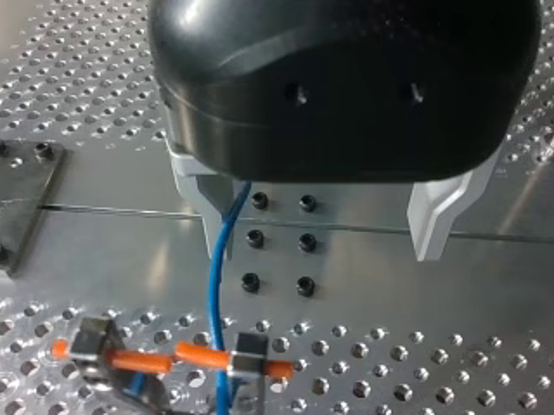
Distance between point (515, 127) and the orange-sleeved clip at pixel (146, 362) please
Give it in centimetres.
35.8 cm

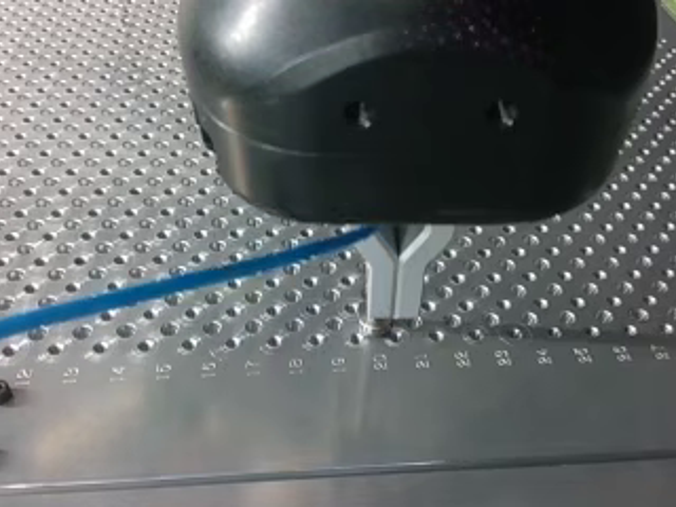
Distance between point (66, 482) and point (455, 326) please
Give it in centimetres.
18.7 cm

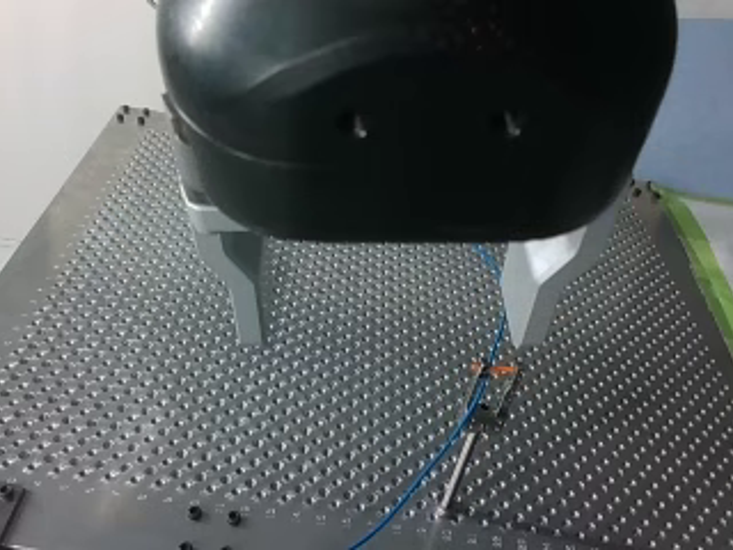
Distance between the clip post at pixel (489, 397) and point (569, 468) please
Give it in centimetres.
17.7 cm

